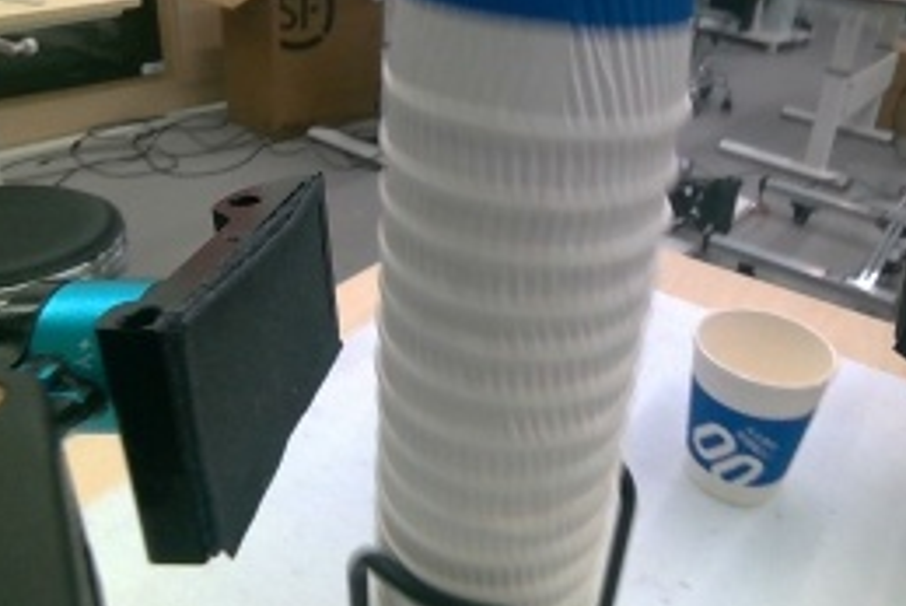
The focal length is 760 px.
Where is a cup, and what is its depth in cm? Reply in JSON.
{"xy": [746, 394], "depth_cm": 39.6}
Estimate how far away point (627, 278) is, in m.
0.188
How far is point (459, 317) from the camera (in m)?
0.186
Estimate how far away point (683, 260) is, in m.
0.709
